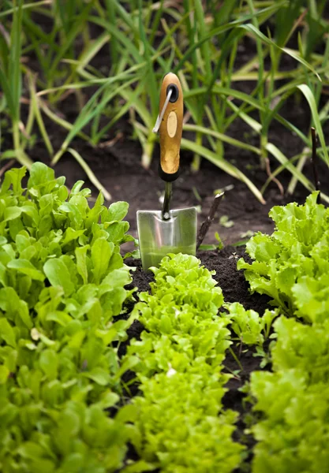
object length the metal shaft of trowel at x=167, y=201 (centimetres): 4.6
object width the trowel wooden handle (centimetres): 2.6
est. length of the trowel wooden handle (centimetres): 12.8
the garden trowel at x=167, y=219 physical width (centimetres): 7.3
